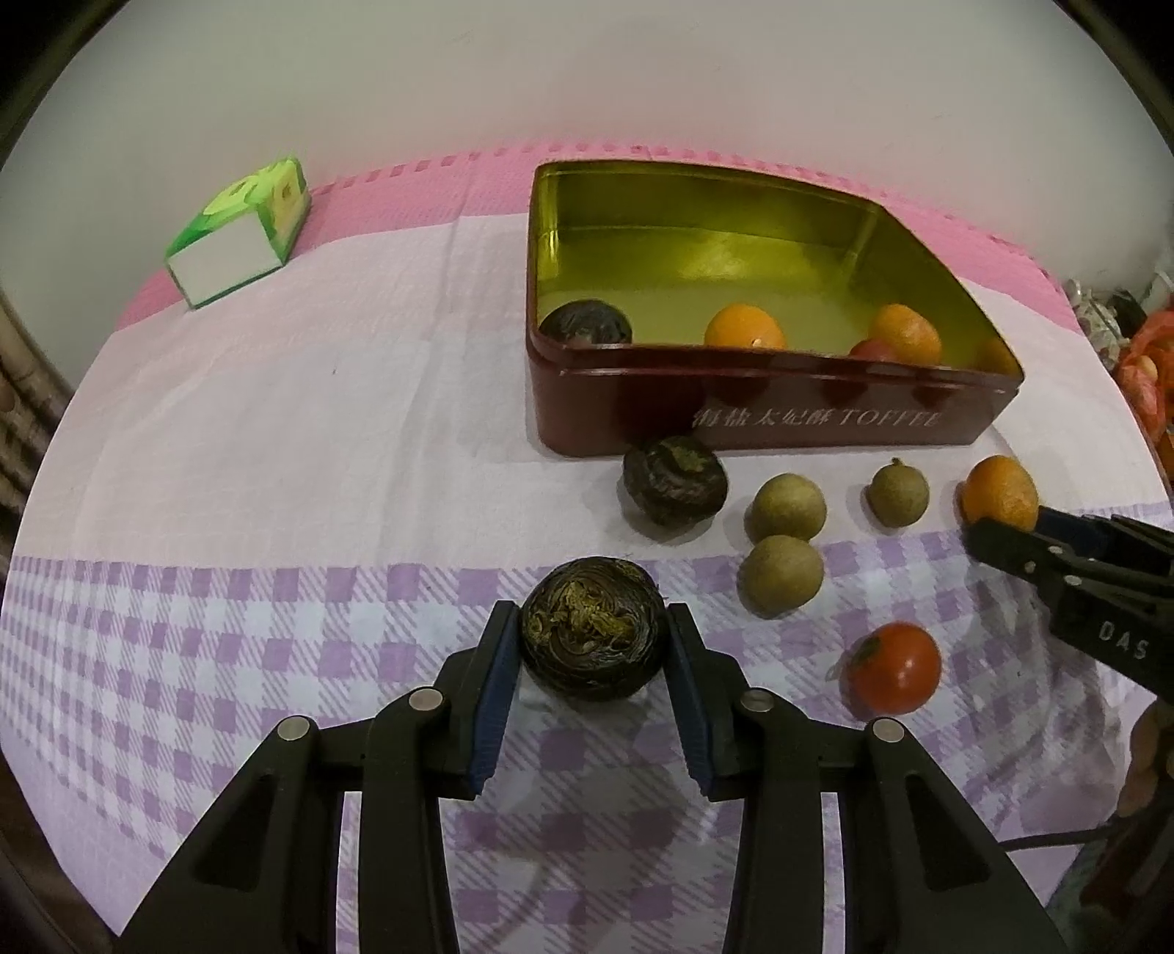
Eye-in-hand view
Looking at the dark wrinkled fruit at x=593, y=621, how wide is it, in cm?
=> Approx. 3.7 cm.
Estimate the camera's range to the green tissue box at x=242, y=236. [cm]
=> Approx. 21.1 cm.
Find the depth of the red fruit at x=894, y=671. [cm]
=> Approx. 10.3 cm.
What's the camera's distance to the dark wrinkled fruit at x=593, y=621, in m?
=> Approx. 0.104 m.
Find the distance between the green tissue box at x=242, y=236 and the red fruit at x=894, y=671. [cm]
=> Approx. 42.8 cm.
